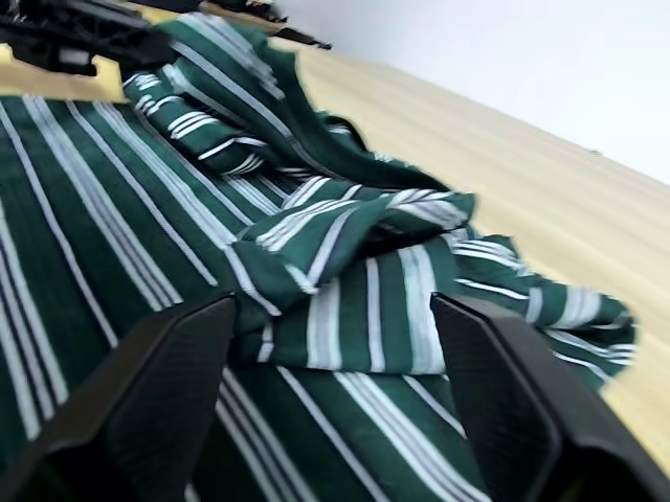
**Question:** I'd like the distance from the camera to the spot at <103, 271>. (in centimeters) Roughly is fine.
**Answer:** 13 centimeters

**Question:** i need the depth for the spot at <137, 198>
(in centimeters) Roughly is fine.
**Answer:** 17 centimeters

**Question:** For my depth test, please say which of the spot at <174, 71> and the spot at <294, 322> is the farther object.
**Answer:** the spot at <174, 71>

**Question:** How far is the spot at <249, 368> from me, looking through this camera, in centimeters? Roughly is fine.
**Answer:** 12 centimeters

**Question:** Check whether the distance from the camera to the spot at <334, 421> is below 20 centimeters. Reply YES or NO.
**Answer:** YES

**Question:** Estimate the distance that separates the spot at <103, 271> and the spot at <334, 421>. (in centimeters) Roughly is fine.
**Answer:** 11 centimeters

